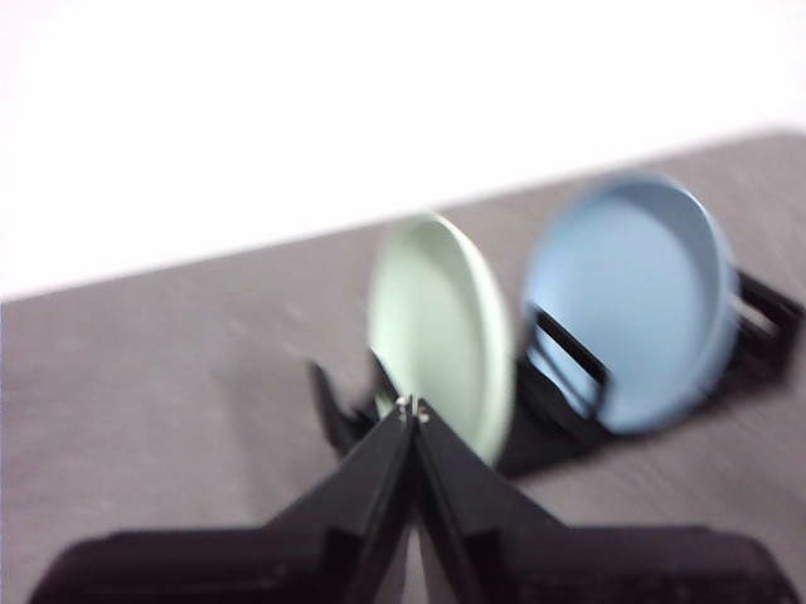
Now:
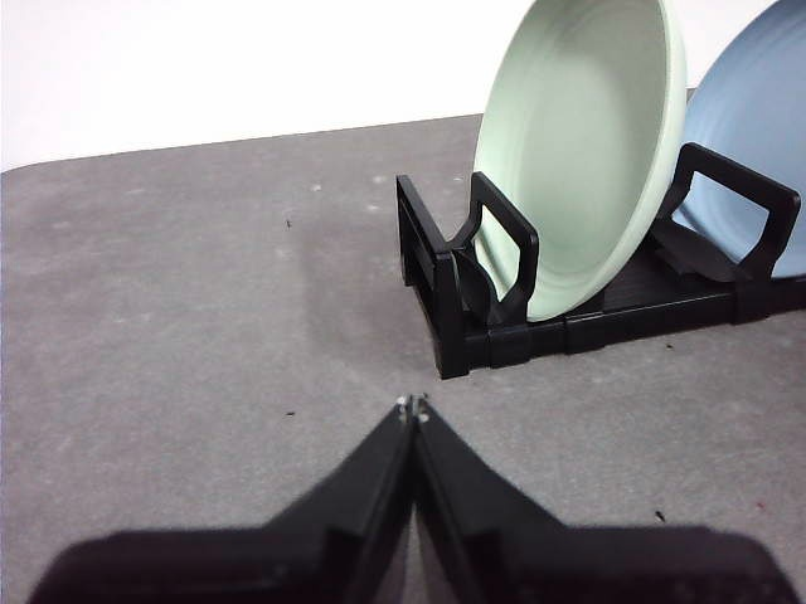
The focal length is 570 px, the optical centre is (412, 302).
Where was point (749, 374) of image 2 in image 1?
[592, 520]
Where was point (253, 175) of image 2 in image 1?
[181, 316]
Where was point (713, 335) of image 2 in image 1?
[567, 480]
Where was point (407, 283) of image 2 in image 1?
[327, 444]
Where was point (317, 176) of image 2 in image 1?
[241, 314]
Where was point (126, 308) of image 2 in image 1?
[80, 498]
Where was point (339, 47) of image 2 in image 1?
[251, 180]
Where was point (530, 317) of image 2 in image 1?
hidden
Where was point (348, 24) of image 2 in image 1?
[257, 160]
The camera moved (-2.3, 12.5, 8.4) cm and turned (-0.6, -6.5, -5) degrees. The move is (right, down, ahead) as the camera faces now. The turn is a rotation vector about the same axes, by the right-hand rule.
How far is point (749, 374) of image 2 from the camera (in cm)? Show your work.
In image 1: (592, 520)
Lens distortion: small
With the camera's turn undone = (592, 520) rotated by (0.6, 6.5, 5) degrees = (644, 540)
Shift in y = 540 - 374 = 166 px
Pixels from centre = 540 - 302 = 238 px
Depth = (focal length · move down - pixels from centre · move ahead) / shift = (570 · 12.5 - 238 · 8.4) / 166 = (7125 - 1999.2) / 166 = 5125.8 / 166 = 30.9 cm
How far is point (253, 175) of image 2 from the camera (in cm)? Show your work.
In image 1: (181, 316)
Lens distortion: small
With the camera's turn undone = (181, 316) rotated by (0.6, 6.5, 5) degrees = (253, 293)
Shift in y = 293 - 175 = 118 px
Pixels from centre = 293 - 302 = -9 px
Depth = (focal length · move down - pixels from centre · move ahead) / shift = (570 · 12.5 - (-9) · 8.4) / 118 = (7125 - (-75.6)) / 118 = 7200.6 / 118 = 61.0 cm
